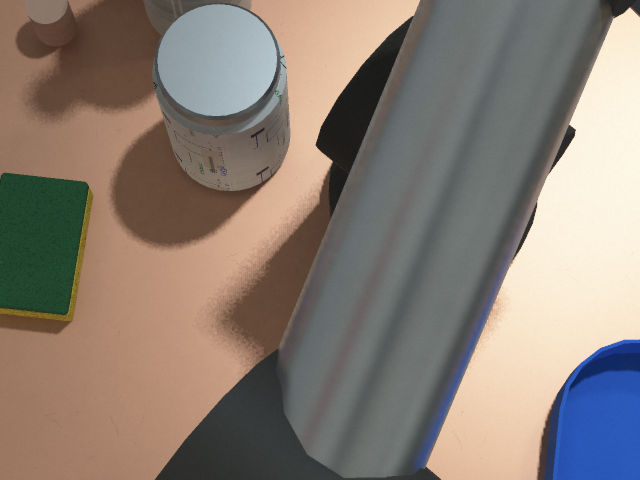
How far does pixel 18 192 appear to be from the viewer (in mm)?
995

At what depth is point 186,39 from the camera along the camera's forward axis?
2.946ft

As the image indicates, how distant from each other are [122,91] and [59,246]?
0.414ft

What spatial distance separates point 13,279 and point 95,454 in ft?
0.41

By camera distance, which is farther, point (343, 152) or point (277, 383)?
point (343, 152)

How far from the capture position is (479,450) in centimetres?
97.8

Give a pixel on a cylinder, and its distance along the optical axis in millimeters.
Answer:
[52,21], 1012 millimeters

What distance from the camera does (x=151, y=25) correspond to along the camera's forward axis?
105.4cm

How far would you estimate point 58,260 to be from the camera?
983 millimetres

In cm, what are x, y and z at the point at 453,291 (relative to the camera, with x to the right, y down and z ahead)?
(5.7, 2.2, 63.3)

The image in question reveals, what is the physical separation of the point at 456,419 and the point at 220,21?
302 millimetres

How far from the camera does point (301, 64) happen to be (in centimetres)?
104.7

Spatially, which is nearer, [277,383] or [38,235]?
[277,383]

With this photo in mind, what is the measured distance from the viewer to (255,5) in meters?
1.06

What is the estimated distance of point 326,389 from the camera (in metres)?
0.64

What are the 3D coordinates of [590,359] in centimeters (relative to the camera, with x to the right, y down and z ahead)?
(17.3, 7.6, 95.4)

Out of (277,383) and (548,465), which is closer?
(277,383)

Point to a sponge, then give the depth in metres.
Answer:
[42, 244], 0.986 metres
